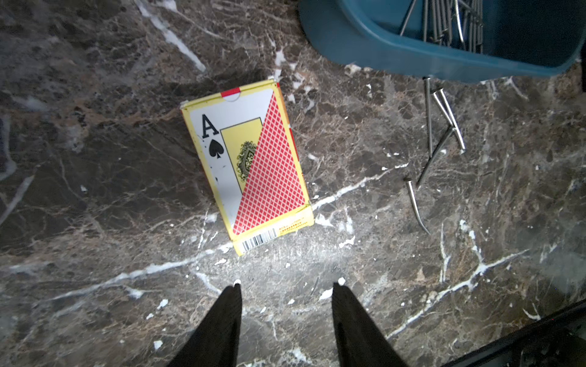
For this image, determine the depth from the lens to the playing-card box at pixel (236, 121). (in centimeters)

13.8cm

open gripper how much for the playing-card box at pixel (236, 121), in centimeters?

6.4cm

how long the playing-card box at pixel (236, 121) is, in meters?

0.102m

